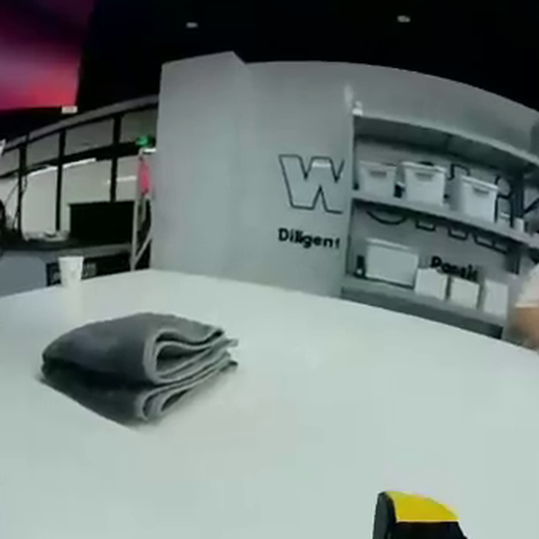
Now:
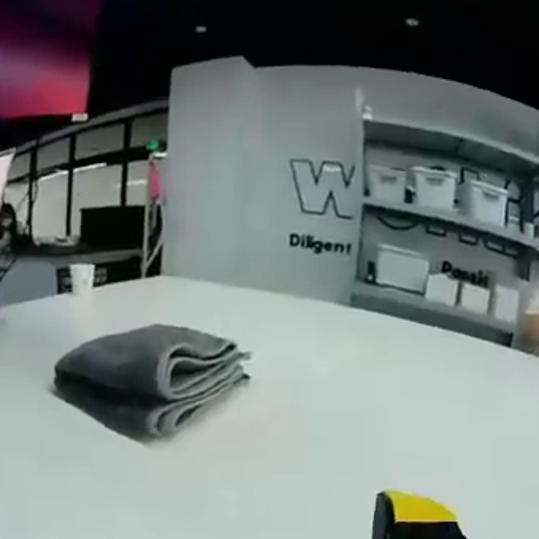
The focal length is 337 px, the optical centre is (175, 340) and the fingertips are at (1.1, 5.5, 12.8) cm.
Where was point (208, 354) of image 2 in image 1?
[195, 339]
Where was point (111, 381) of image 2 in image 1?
[100, 365]
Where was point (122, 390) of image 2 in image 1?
[111, 375]
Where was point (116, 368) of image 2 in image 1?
[105, 353]
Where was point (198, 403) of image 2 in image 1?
[186, 388]
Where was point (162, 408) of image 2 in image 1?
[149, 391]
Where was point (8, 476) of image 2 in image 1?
[1, 470]
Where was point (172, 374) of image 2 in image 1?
[158, 358]
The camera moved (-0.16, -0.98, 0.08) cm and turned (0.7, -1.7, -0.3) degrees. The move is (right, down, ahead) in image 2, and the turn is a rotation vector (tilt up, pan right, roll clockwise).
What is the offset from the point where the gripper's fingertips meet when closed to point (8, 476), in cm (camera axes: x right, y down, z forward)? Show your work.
Same point in image 1: (1, 470)
Lens distortion: too large to triangulate
Estimated depth ≈ 24.4 cm
Right of the camera ≈ -14.1 cm
Down from the camera ≈ 11.5 cm
Offset = (right, down, depth) − fingertips = (-14.1, 11.5, 24.4) − (1.1, 5.5, 12.8) = (-15.2, 6.0, 11.6) cm
Between the fingers? no
